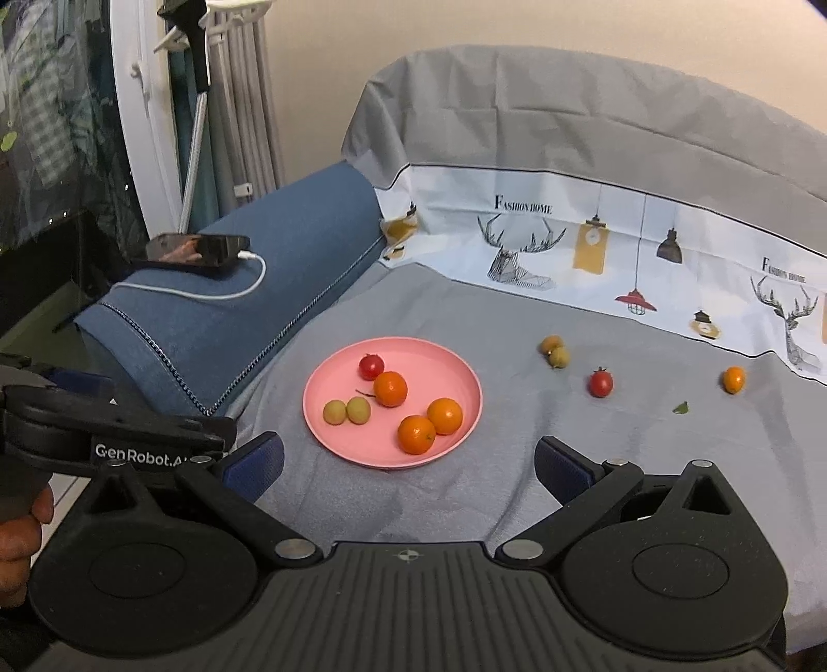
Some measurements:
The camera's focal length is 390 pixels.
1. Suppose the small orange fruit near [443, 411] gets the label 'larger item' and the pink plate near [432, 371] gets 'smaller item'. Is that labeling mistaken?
Yes.
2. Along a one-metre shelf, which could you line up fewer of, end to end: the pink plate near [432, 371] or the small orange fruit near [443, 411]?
The pink plate.
